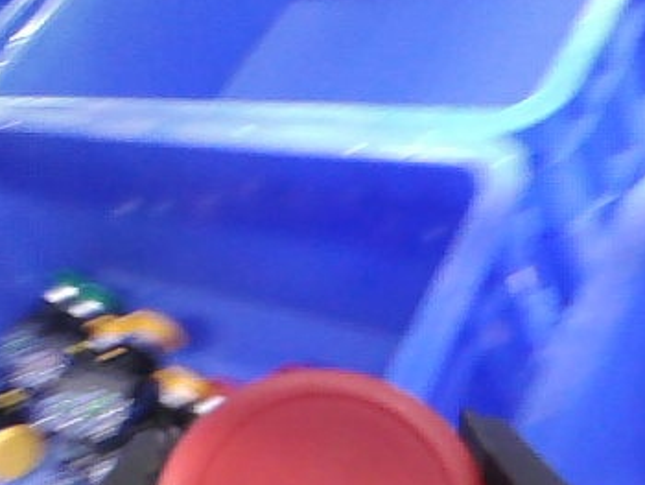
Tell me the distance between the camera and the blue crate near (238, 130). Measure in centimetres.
44.0 centimetres

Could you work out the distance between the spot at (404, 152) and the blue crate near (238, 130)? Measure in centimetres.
9.9 centimetres

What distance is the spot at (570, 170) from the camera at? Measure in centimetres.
38.0 centimetres

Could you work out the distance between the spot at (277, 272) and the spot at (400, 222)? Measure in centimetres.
13.0 centimetres

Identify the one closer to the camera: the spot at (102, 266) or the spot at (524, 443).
the spot at (524, 443)

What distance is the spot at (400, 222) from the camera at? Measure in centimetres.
41.6 centimetres

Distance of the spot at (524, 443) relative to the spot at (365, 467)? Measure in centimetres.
1.9 centimetres

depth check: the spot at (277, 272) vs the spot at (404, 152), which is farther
the spot at (277, 272)

